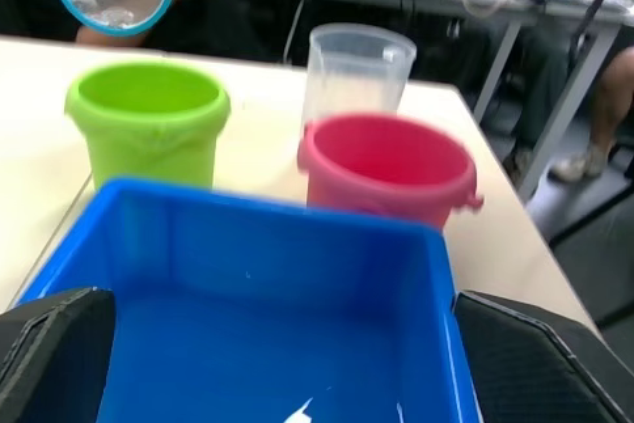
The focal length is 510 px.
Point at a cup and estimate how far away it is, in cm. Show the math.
Position in the image: (149, 119)
Opposite edges: (76, 125), (223, 125)
Span in pixels = 223 - 76 = 147 px
Physical span ≈ 9.4 cm
Distance from the camera = focal length · physical span / span in pixels = 510 · 9.4 / 147 = 32.6 cm
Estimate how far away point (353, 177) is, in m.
0.28
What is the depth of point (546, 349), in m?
0.07
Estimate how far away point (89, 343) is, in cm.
8.4
